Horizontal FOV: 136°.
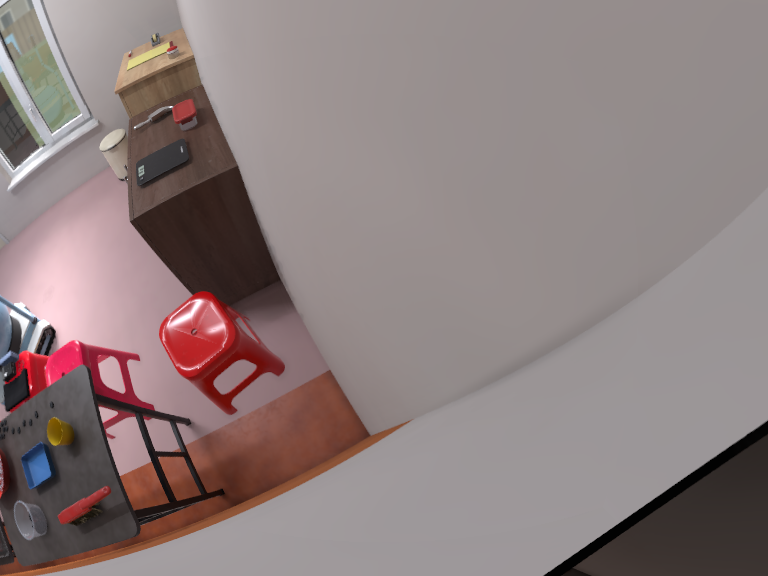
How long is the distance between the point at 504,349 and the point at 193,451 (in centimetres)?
162.4

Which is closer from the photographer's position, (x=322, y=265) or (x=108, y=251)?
(x=322, y=265)

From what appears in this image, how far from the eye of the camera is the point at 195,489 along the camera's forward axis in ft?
3.69

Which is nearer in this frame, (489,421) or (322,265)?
(489,421)

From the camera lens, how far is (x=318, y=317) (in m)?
0.72

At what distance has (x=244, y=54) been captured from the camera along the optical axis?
10.15 inches

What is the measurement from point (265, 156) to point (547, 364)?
0.43m

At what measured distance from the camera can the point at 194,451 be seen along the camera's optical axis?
47.59 inches

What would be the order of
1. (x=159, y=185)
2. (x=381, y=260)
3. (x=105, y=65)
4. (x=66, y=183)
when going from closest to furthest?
1. (x=381, y=260)
2. (x=159, y=185)
3. (x=105, y=65)
4. (x=66, y=183)

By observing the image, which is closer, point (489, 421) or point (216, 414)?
point (489, 421)

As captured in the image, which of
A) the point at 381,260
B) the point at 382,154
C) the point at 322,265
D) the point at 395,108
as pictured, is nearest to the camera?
the point at 395,108

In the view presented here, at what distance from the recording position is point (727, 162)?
28 millimetres

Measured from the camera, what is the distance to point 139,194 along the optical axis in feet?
2.86

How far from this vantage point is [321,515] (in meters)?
0.06

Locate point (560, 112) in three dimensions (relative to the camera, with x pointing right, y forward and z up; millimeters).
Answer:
(37, 54, 37)

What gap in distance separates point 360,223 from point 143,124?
4.953 feet

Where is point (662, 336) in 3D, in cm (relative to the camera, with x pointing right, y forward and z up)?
(3.3, 2.8, -0.6)

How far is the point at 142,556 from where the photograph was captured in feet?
0.42

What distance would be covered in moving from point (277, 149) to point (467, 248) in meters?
0.28

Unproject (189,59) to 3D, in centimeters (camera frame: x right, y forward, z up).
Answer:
(-97.6, 113.2, 114.7)

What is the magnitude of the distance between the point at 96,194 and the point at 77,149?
0.47 meters

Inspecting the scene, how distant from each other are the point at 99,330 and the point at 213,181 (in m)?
1.37

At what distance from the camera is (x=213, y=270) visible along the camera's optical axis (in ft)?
4.19
